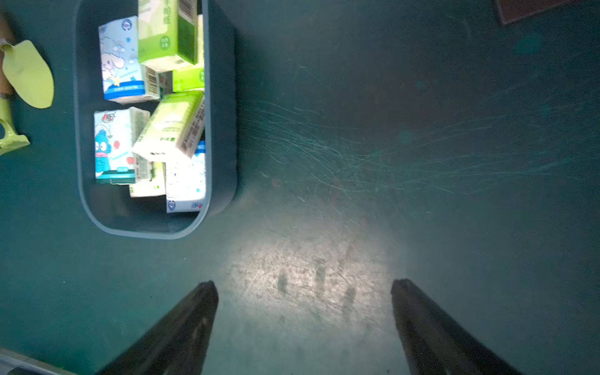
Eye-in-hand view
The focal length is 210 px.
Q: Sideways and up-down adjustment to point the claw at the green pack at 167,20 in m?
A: Translate 0.128 m to the left and 0.125 m up.
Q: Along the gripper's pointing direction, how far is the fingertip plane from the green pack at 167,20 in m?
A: About 0.178 m, forward only.
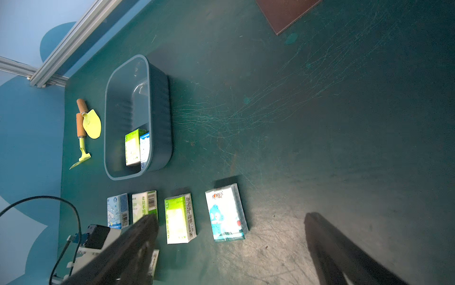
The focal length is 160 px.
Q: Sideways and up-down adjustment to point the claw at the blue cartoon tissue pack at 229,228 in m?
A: Translate 0.003 m to the right and 0.143 m down.
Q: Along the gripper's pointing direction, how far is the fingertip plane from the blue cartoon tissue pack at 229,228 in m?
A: About 0.100 m, forward only.
